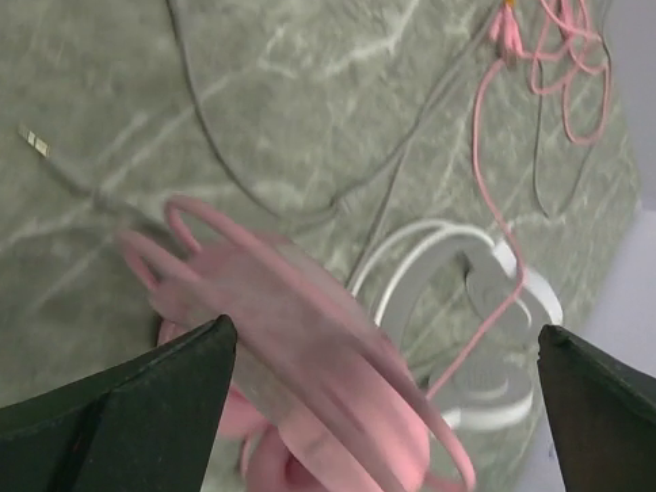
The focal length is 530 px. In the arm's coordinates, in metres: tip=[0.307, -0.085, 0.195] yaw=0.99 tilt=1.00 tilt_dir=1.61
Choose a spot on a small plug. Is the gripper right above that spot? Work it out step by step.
Small plug: pixel (35, 144)
Going straight down, the gripper lands at: (98, 218)
Offset right in the picture ~ -0.020 m
Offset up in the picture ~ 0.037 m
Picture right, in the arm's axes = (cos(yaw), sin(yaw)) = (cos(0.99), sin(0.99)) = (0.549, 0.836)
Picture up, in the arm's axes = (-sin(yaw), cos(yaw)) = (-0.836, 0.549)
Move = offset right * picture right + offset up * picture up = -0.020 * (0.549, 0.836) + 0.037 * (-0.836, 0.549) = (-0.042, 0.004) m
Target = tip + move = (0.307, -0.085) + (-0.042, 0.004) = (0.265, -0.081) m
Distance to move = sqrt((-0.042)**2 + 0.004**2) = 0.042 m
Lined up (within 0.02 m)? 0.042 >= 0.02, so no
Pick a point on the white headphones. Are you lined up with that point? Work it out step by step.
White headphones: pixel (487, 378)
Going straight down, the gripper lands at: (98, 218)
Offset right in the picture ~ 0.294 m
Offset up in the picture ~ -0.214 m
Picture right, in the arm's axes = (cos(yaw), sin(yaw)) = (cos(0.99), sin(0.99)) = (0.549, 0.836)
Picture up, in the arm's axes = (-sin(yaw), cos(yaw)) = (-0.836, 0.549)
Move = offset right * picture right + offset up * picture up = 0.294 * (0.549, 0.836) + (-0.214) * (-0.836, 0.549) = (0.340, 0.128) m
Target = tip + move = (0.307, -0.085) + (0.340, 0.128) = (0.647, 0.043) m
Distance to move = sqrt(0.340**2 + 0.128**2) = 0.363 m
Lined up (within 0.02 m)? 0.363 >= 0.02, so no
